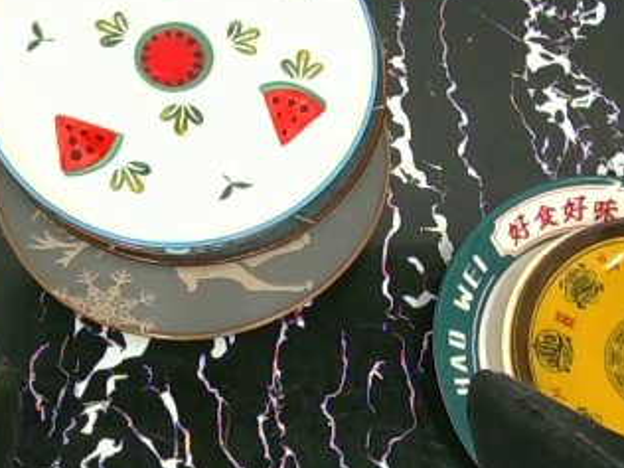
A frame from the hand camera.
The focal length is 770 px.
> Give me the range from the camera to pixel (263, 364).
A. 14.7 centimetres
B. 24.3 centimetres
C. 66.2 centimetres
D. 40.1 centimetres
D.
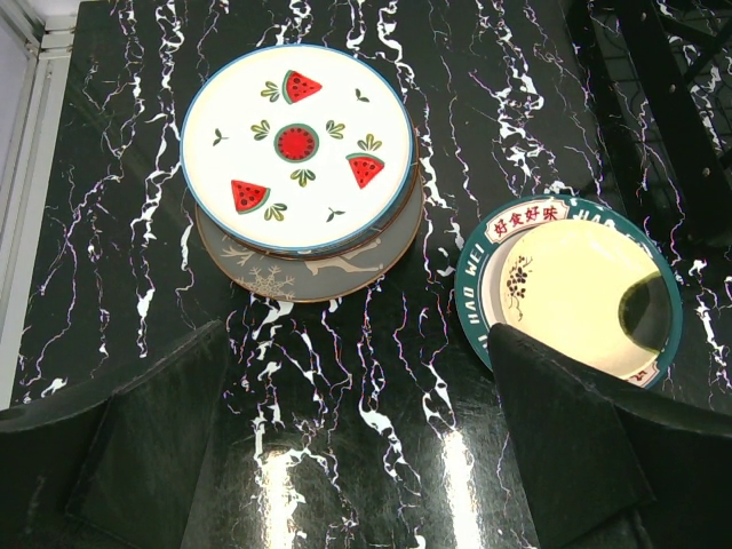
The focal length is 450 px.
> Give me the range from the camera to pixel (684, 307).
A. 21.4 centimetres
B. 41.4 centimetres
B.
